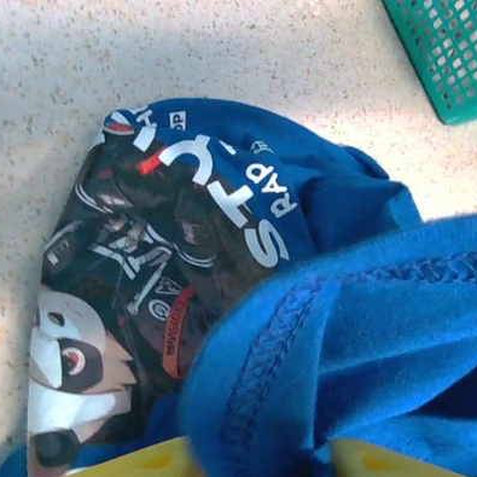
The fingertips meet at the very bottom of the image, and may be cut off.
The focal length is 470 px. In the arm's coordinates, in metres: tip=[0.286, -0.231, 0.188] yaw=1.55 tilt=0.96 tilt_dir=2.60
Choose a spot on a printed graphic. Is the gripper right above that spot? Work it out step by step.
Printed graphic: at (133, 278)
Where the gripper would land: (265, 461)
Error right in the picture: about 0.013 m (as if seen from straight overhead; perspective puts the point's pixel left of the landing spot)
Error up in the picture: about 0.078 m
Picture right, in the arm's axes = (cos(yaw), sin(yaw)) = (cos(1.55), sin(1.55)) = (0.021, 1.000)
Picture up, in the arm's axes = (-sin(yaw), cos(yaw)) = (-1.000, 0.021)
Move = error right * picture right + error up * picture up = 0.013 * (0.021, 1.000) + 0.078 * (-1.000, 0.021) = (-0.078, 0.015) m
New position = tip + move = (0.286, -0.231) + (-0.078, 0.015) = (0.208, -0.216) m
Distance to move = sqrt((-0.078)^2 + 0.015^2) = 0.079 m
Lined up (within 0.02 m)? 0.079 >= 0.02, so no
